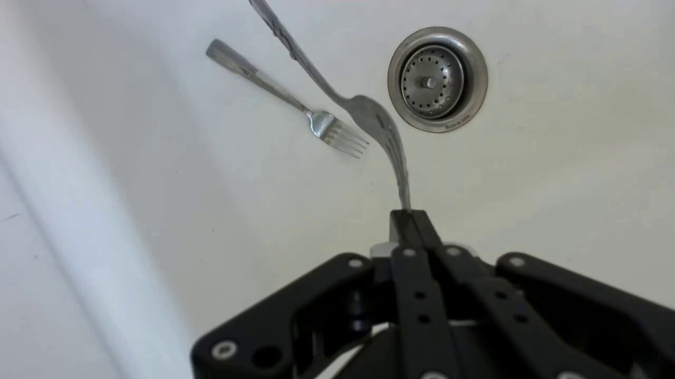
The estimated depth of point (33, 196) from the camera is 20 cm.
Along the optical axis, point (616, 279) is offset behind point (219, 98) by 6 cm.
Taking point (397, 245) as the reference, point (36, 310) is farther away by 8 cm.
The depth of point (177, 312) is 23 cm.
Looking through the camera, point (644, 303) is about 10 cm away.
